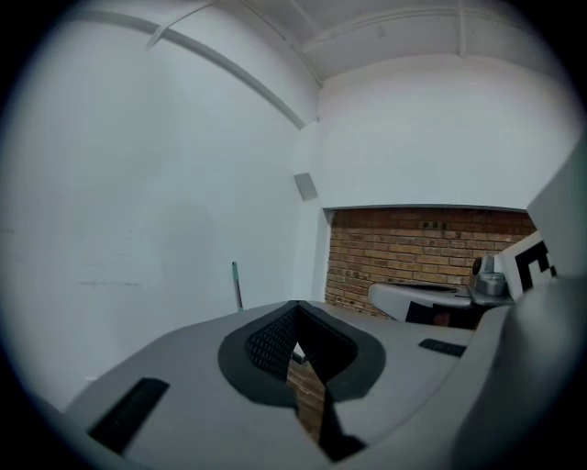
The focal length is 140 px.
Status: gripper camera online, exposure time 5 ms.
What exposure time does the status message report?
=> The reported exposure time is 5 ms.
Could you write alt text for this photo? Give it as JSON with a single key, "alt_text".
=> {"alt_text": "Fisheye view over a grey gripper with black jaws, facing plain white walls and an area of brown brick."}
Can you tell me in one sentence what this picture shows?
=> A wide-angle view from a gripper looks over its grey body and dark jaws toward a room with tall white walls, a section of brickwork and some objects on the right.
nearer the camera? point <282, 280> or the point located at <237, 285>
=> The point located at <237, 285>
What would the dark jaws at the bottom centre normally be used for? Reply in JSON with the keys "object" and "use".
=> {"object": "dark gripper jaws", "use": "grasping and holding objects"}
